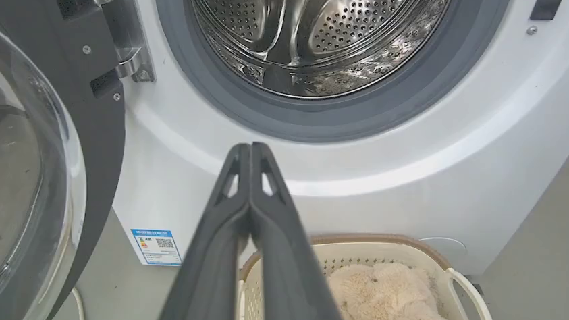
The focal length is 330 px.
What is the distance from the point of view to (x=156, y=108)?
39.2cm

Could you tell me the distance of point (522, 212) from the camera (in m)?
0.48

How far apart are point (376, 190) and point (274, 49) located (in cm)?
41.8

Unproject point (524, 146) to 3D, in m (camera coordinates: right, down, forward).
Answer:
(0.278, -0.017, 0.400)

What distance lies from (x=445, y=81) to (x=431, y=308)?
10.51 inches

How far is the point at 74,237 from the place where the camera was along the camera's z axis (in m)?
0.23

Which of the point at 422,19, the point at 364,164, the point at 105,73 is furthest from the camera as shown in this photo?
the point at 422,19

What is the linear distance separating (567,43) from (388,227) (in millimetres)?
310

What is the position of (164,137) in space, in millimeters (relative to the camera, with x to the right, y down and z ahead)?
(-154, -28, 406)

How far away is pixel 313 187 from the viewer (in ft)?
1.54

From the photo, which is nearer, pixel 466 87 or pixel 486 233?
pixel 466 87

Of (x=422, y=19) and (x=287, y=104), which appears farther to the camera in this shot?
(x=422, y=19)

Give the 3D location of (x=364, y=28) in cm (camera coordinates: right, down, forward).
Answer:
(16.7, -28.2, 69.8)

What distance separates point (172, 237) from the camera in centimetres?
54.3

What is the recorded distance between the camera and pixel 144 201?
0.48 m

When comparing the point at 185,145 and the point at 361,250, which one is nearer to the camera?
the point at 185,145

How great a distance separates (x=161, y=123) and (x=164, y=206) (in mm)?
146

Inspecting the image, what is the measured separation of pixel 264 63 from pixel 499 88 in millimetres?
475

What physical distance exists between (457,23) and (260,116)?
24.0 centimetres

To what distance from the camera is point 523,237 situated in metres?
0.69

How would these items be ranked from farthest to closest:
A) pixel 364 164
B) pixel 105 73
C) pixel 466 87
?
pixel 364 164 → pixel 466 87 → pixel 105 73

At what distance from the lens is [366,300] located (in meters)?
0.44

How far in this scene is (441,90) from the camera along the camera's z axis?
14.73 inches
